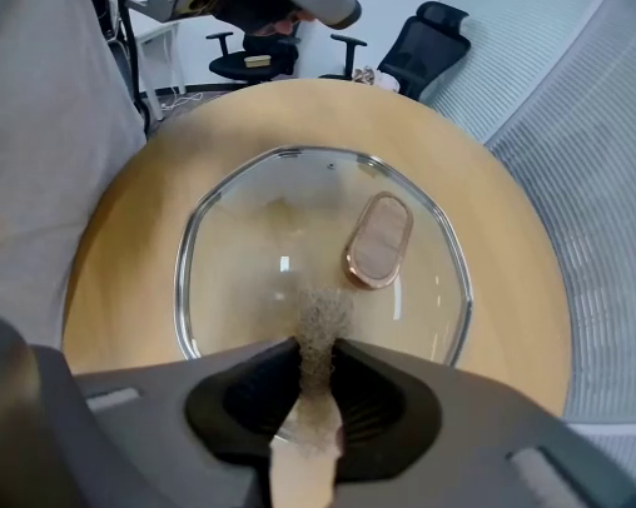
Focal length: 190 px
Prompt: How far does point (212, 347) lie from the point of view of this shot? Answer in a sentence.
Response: From the lens, point (212, 347) is about 130mm away.

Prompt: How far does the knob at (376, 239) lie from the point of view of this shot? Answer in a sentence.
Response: From the lens, the knob at (376, 239) is about 112mm away.

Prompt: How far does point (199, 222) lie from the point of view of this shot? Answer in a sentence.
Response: From the lens, point (199, 222) is about 163mm away.

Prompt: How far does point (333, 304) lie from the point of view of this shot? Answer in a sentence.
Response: From the lens, point (333, 304) is about 111mm away.

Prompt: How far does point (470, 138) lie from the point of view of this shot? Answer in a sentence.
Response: From the lens, point (470, 138) is about 400mm away.

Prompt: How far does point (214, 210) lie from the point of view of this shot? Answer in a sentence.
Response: From the lens, point (214, 210) is about 171mm away.

